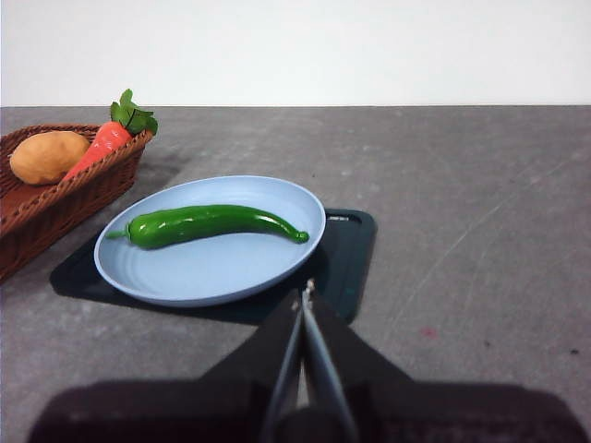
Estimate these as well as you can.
**Question:** Does pixel (235, 113) sit beyond the 40 centimeters mark from the camera? Answer yes or no.
**Answer:** Yes

**Question:** Which has more distance from the camera: pixel (367, 115) or the pale blue plate at (199, 268)?
**Answer:** Pixel (367, 115)

**Question:** Give the depth of pixel (509, 36) relative to the camera.
**Answer:** About 63.1 centimeters

**Question:** depth of pixel (278, 132)
**Answer:** About 65.3 centimeters

